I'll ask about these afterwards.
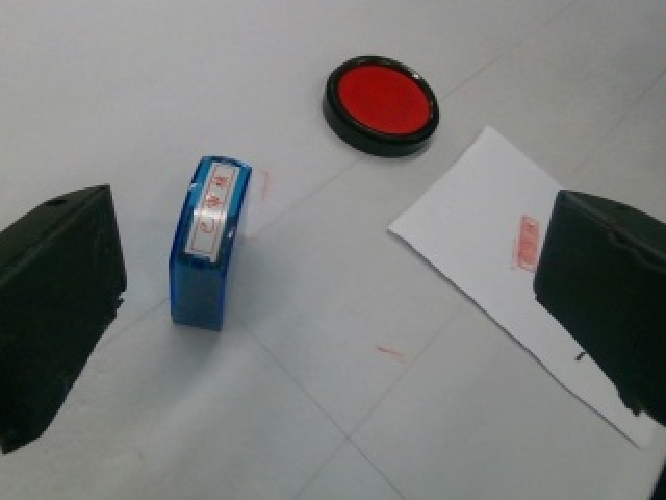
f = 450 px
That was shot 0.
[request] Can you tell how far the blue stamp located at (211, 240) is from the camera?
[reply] 14.4 centimetres
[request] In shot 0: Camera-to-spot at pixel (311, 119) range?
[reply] 26.0 centimetres
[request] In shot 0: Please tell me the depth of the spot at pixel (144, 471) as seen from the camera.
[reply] 15.4 centimetres
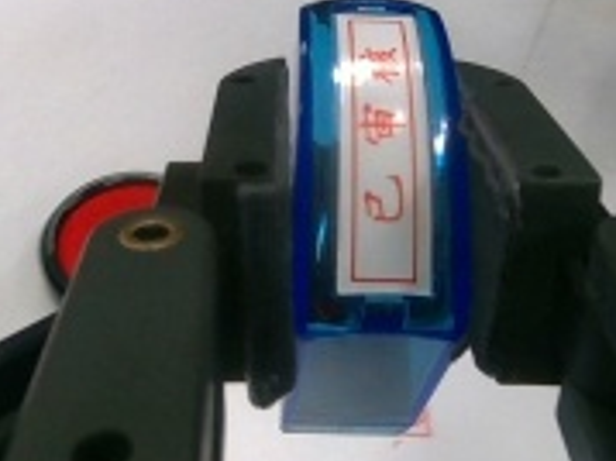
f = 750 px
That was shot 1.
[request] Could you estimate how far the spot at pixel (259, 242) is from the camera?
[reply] 8.4 centimetres
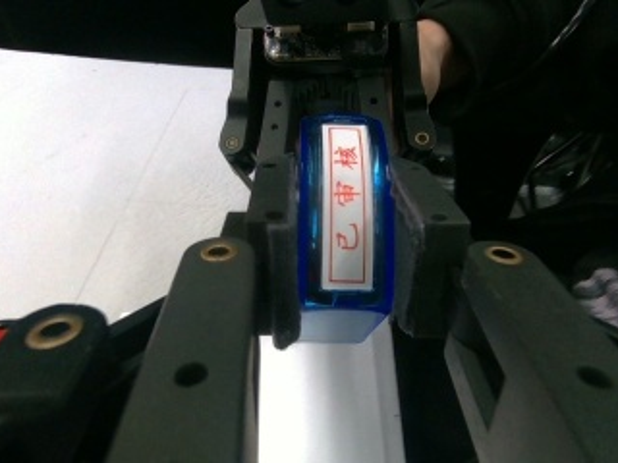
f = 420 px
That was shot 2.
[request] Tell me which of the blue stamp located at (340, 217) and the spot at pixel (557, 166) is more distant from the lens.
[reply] The spot at pixel (557, 166)
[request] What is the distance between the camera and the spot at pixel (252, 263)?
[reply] 7.5 centimetres
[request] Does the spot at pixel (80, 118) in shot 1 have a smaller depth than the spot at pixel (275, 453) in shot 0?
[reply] No
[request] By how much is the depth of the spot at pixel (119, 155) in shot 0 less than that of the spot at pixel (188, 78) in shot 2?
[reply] 26.5 centimetres
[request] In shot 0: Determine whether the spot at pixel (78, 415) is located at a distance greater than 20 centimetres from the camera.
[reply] No
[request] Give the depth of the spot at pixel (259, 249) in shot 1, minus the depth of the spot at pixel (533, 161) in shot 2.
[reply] -32.7 centimetres
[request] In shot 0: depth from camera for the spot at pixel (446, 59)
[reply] 32.0 centimetres
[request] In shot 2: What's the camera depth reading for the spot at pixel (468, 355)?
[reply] 7.9 centimetres
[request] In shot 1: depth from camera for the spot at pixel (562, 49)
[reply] 41.6 centimetres
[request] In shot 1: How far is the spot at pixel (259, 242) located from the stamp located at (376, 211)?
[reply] 1.6 centimetres
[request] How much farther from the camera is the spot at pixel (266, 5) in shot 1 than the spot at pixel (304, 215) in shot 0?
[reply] 18.6 centimetres
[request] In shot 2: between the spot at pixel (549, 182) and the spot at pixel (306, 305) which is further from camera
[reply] The spot at pixel (549, 182)
